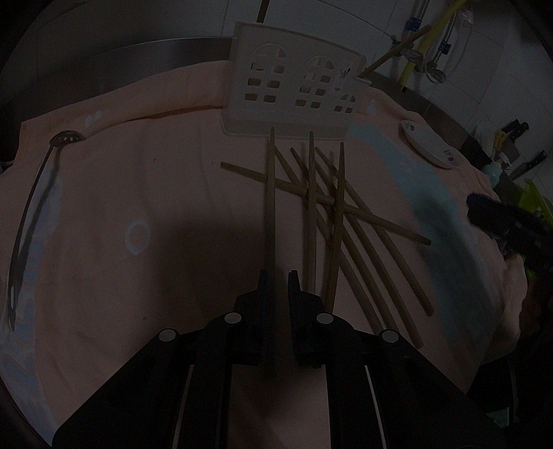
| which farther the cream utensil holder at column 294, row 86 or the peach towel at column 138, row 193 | The cream utensil holder. |
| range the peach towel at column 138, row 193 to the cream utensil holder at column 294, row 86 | 20.0 cm. |
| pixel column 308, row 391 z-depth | 10.1 cm. |
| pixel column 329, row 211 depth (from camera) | 19.8 cm. |
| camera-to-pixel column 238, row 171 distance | 19.9 cm. |
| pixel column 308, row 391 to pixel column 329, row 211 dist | 15.4 cm. |
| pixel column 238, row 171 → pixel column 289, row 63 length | 13.3 cm. |
